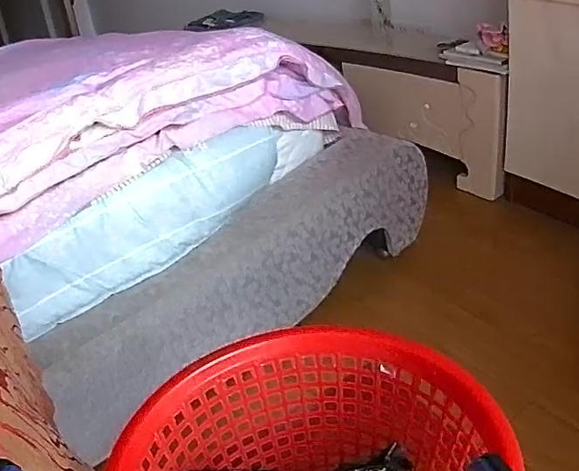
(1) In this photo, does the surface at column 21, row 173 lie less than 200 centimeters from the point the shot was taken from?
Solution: Yes.
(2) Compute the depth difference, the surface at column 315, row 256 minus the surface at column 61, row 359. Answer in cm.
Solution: Around 30.9 centimeters, I think.
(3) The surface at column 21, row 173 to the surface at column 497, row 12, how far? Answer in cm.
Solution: My estimate is 157.6 centimeters.
